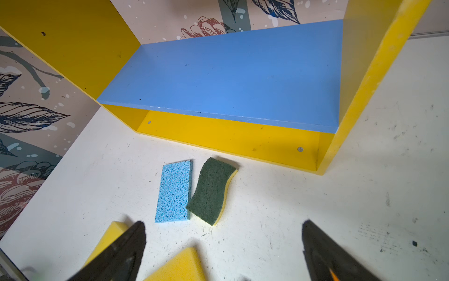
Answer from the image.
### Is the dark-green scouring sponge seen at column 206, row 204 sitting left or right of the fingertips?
left

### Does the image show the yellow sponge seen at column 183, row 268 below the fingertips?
yes

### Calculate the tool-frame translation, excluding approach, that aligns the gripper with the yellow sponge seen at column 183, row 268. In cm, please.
6.8 to the left and 20.6 down

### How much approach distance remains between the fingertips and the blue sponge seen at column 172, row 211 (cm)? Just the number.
16.5

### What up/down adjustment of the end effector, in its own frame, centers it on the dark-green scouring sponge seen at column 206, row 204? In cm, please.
15.2 down

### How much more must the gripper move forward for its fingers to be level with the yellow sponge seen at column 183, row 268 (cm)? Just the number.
8.0

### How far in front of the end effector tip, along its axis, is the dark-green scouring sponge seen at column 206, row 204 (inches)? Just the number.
6.1

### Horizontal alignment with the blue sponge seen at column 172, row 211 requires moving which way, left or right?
left

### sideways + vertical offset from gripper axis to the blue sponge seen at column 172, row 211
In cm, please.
10.8 to the left and 18.2 down

